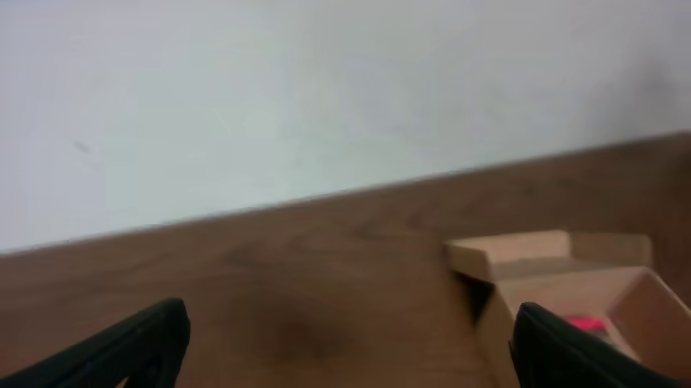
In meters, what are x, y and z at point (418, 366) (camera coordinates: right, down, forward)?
(0.086, 0.209, 0.424)

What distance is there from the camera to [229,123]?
0.50 m

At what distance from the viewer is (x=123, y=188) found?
52.6cm

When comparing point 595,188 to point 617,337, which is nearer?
point 617,337

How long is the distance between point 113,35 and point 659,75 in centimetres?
91.1

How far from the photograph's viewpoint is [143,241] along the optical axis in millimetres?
576

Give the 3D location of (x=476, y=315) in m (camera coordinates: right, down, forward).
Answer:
(0.176, 0.164, 0.476)

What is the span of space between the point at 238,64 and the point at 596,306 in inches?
22.16

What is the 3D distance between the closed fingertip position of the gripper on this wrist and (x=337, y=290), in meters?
0.42

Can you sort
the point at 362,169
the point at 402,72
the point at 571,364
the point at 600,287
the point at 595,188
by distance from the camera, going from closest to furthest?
the point at 571,364, the point at 600,287, the point at 402,72, the point at 362,169, the point at 595,188

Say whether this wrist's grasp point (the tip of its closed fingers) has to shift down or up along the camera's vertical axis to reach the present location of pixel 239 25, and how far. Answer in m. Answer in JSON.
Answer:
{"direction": "up", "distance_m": 0.241}

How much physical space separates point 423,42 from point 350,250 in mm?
330

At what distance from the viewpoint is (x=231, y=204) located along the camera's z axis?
1.960ft

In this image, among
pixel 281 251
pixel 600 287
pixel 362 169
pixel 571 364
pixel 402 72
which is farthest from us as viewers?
pixel 362 169

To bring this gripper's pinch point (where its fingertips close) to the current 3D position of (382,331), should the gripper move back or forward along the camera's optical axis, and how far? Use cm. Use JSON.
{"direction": "forward", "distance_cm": 36.3}

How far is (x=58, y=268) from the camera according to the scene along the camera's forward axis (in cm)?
53.4

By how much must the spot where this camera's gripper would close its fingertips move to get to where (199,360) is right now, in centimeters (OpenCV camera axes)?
(-18.2, 17.1, 33.4)

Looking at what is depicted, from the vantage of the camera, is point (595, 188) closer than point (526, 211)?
No

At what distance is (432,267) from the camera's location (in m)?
0.54

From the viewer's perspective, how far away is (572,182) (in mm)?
693

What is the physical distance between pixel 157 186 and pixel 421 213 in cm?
43.7

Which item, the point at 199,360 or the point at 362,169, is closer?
the point at 199,360

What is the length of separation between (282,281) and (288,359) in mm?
117

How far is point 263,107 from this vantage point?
498 mm

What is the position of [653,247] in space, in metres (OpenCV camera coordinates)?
(0.500, 0.086, 0.566)

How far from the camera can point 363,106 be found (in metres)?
0.54

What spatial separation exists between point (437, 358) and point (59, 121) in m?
0.56
